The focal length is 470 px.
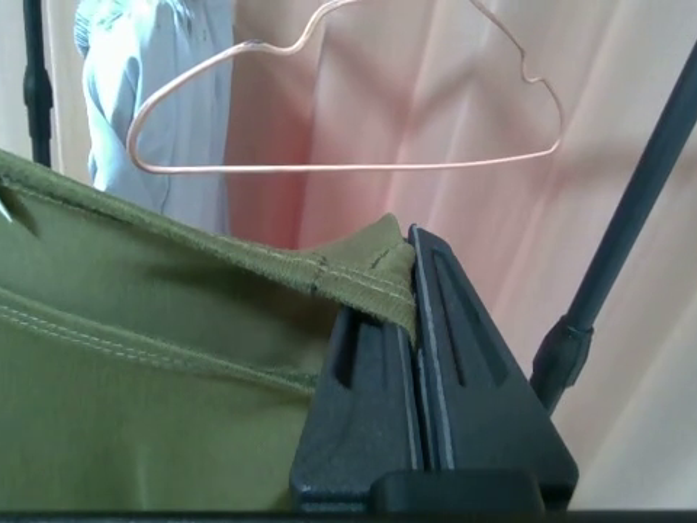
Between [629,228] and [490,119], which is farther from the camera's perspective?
[490,119]

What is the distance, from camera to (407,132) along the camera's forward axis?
0.509 m

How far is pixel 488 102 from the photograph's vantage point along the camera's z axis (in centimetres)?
46.0

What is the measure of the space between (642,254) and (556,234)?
83 mm

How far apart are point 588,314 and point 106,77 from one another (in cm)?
37.4

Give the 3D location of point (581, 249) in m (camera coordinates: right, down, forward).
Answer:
(0.242, -0.013, 0.473)

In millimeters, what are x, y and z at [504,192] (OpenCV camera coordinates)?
(164, -72, 483)

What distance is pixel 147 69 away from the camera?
33.2 cm

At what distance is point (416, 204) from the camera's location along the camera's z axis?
0.536 metres

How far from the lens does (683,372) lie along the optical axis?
1.543ft

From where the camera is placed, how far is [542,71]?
16.75 inches

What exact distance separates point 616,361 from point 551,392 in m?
0.207

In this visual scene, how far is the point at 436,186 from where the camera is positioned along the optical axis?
1.695 ft

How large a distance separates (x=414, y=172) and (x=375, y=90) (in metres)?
0.097

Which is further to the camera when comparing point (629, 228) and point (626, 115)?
point (626, 115)

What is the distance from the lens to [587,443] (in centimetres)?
54.4

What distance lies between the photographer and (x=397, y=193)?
0.541 m

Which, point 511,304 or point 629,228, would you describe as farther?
point 511,304

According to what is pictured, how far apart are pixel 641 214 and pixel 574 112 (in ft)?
0.601

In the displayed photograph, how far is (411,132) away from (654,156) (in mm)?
277

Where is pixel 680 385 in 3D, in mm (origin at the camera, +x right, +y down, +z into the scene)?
(352, 132, 476)
